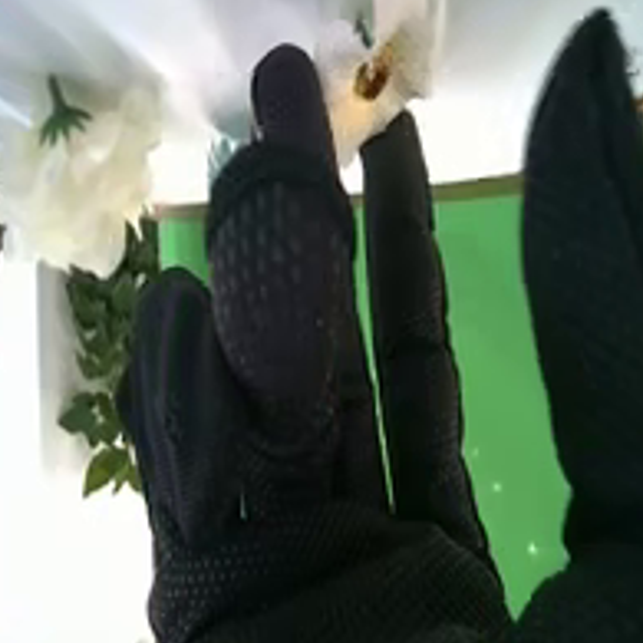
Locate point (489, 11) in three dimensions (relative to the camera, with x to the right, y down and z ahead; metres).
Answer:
(0.053, -0.055, 0.118)

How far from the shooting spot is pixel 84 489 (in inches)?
103.36

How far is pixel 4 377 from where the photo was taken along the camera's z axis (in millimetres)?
2402

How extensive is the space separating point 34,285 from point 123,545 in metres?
1.311

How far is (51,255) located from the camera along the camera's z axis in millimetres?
136

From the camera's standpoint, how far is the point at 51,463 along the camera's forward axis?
97.33 inches

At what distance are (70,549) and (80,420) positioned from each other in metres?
0.521

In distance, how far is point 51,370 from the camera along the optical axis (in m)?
2.469

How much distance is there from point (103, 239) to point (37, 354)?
2.853 metres

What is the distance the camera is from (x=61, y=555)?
253.7 cm

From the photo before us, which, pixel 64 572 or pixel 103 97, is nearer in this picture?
pixel 103 97

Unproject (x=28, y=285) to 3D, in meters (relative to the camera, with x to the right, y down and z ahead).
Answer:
(-1.893, -0.131, 2.392)

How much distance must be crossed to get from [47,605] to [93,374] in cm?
91.5

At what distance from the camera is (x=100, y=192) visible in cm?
13.7

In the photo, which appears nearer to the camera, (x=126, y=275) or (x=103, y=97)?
(x=103, y=97)

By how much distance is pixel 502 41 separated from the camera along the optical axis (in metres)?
0.130
